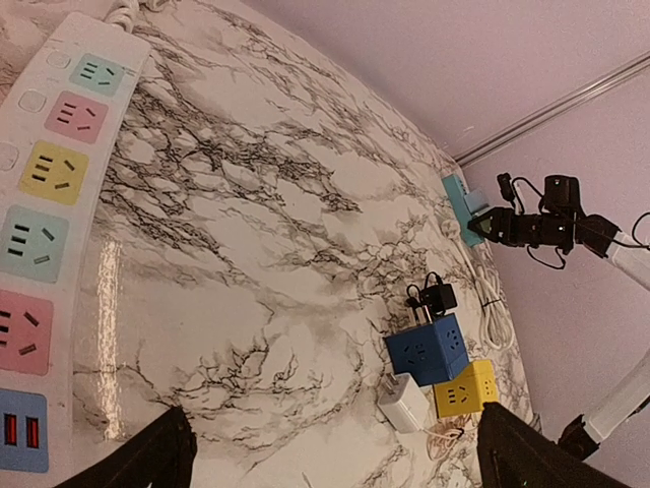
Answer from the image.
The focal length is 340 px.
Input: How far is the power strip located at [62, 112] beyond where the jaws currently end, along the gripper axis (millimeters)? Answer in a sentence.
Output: The gripper's remaining advance to be level with the power strip located at [62, 112] is 102 millimeters.
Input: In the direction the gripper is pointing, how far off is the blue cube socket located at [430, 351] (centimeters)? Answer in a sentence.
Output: The forward distance from the fingertips along the gripper's axis to the blue cube socket located at [430, 351] is 17.6 centimeters.
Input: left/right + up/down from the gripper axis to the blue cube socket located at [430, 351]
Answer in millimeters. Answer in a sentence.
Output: Aligning the claw with the blue cube socket located at [430, 351] in the gripper's own frame takes 91 millimeters to the right and 126 millimeters down.
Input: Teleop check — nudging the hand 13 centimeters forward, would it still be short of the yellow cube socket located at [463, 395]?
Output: yes
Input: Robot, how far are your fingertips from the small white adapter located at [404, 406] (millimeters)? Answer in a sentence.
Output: From the fingertips, the distance to the small white adapter located at [404, 406] comes to 212 millimeters.
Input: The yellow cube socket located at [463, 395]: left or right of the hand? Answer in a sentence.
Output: In the photo, the yellow cube socket located at [463, 395] is found to the right of the gripper.
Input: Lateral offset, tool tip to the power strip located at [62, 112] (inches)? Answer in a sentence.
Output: Lining my fingers up with the power strip located at [62, 112] takes a sideways move of 6.2 inches to the left.
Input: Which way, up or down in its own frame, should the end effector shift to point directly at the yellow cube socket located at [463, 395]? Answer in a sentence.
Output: In the gripper's frame, the vertical direction toward the yellow cube socket located at [463, 395] is down.
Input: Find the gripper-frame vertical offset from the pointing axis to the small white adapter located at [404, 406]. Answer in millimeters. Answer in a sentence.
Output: The gripper's vertical error to the small white adapter located at [404, 406], expressed in its own frame, is 153 millimeters down.
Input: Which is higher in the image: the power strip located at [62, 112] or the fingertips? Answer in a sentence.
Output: The power strip located at [62, 112] is higher in the image.
